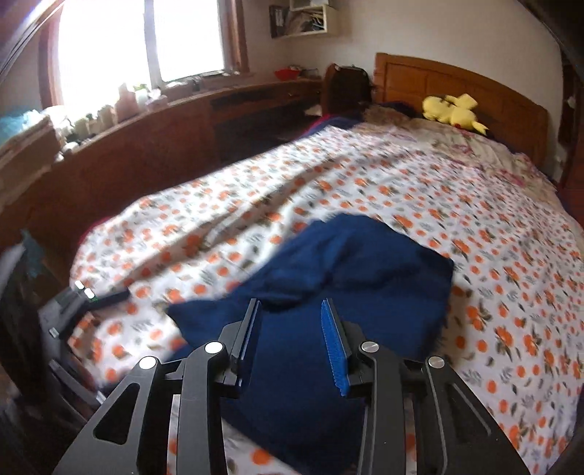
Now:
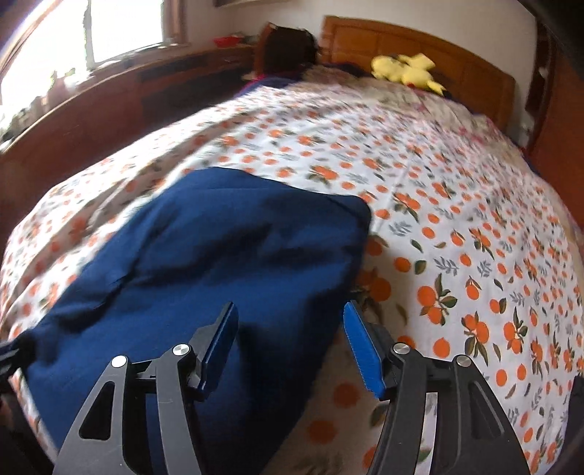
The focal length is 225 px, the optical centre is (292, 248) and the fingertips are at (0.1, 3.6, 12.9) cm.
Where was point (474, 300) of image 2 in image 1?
[504, 317]
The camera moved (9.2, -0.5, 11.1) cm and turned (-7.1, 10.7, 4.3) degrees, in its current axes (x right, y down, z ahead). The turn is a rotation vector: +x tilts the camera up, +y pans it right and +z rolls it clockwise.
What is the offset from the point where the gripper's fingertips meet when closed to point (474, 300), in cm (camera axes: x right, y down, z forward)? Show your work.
Same point in image 1: (504, 317)
Lens distortion: too large to triangulate
Depth by eye ≈ 19.4 cm
Right of the camera ≈ 21.3 cm
Down from the camera ≈ 6.1 cm
From the fingertips = (right, down, depth) - fingertips = (21.3, 6.1, 19.4) - (0.1, 3.6, 12.9) = (21.2, 2.5, 6.5) cm
Would closing now pinch that exact spot? no
